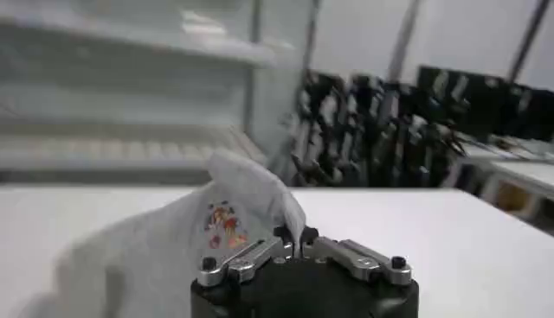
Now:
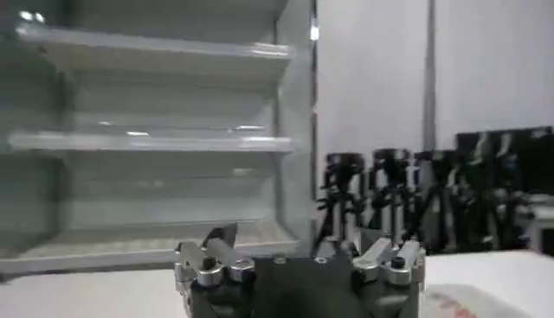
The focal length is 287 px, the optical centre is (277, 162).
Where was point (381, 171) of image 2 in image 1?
[352, 96]
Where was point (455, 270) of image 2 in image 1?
[416, 206]
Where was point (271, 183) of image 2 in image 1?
[242, 93]
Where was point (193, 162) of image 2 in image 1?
[156, 57]
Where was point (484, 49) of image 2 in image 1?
out of view
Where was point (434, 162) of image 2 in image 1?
[402, 97]
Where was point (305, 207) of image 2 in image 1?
[283, 128]
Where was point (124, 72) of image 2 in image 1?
out of view
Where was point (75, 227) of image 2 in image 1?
[7, 117]
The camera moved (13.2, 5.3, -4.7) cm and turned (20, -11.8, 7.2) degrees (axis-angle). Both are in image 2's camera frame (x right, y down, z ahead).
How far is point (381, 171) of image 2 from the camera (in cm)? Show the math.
In image 1: (352, 96)
Lens distortion: small
Corrected for the turn = (352, 96) rotated by (-20, 11.8, -7.2) degrees = (414, 183)
Parallax in x = 414 - 381 = 33 px
Pixels from centre = 414 - 277 = 137 px
Depth = (focal length × move right - pixels from centre × move ahead) / parallax = (287 × 13.2 - 137 × (-4.7)) / 33 = (3788.4 - (-643.9)) / 33 = 4432.3 / 33 = 134.3 cm
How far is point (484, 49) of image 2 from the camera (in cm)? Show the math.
In image 1: out of view, so can't triangulate
Depth ≈ 200.2 cm
